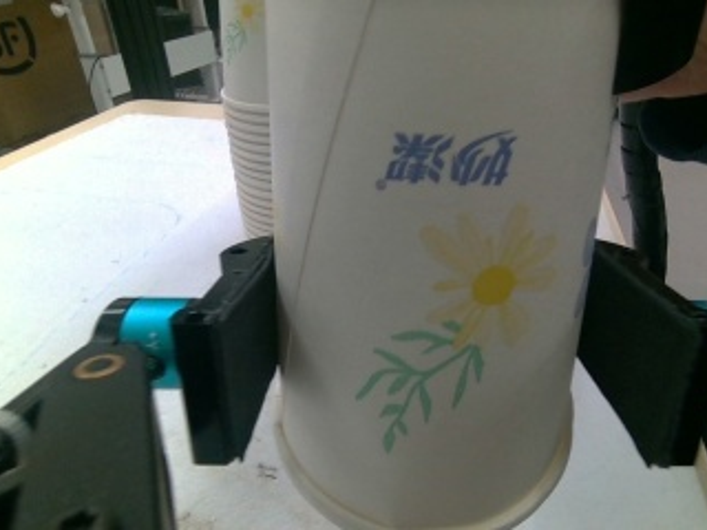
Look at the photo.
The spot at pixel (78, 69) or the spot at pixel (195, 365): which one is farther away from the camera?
The spot at pixel (78, 69).
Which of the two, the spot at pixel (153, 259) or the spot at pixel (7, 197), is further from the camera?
The spot at pixel (7, 197).
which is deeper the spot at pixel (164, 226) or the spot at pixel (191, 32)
The spot at pixel (191, 32).
